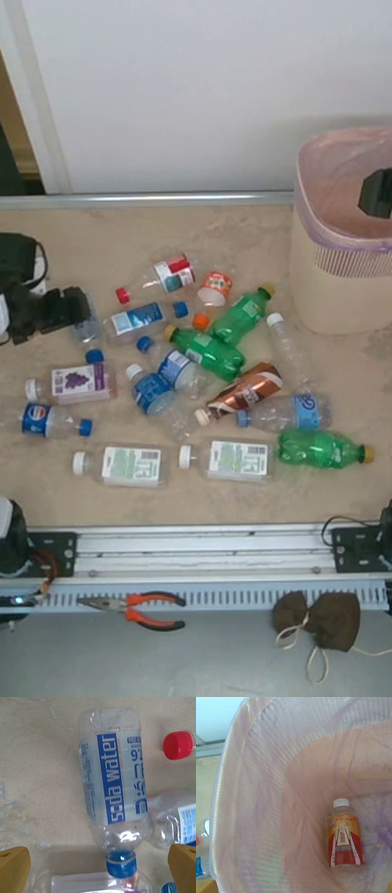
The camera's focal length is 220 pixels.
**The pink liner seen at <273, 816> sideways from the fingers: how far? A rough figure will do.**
Left: 3 centimeters

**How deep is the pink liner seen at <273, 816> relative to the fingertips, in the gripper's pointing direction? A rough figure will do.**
16 centimeters

